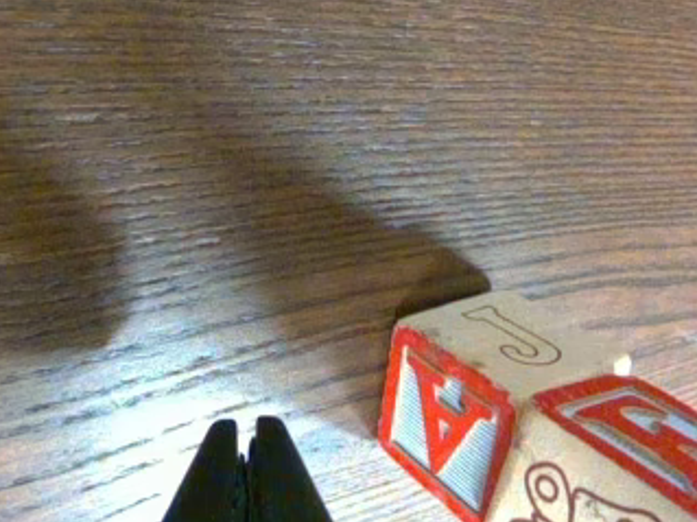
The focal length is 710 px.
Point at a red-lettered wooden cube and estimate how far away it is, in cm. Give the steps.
Position in the image: (481, 354)
Endpoints: (402, 466), (541, 314)
Span in the image = sqrt((541 - 402)**2 + (466 - 314)**2) = 206 px
Actual span ~ 3.8 cm
Distance from the camera = focal length * actual span / span in the image = 710 * 3.8 / 206 = 13.1 cm
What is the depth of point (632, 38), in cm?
15.2
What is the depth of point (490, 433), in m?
0.111
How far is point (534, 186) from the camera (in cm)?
14.8
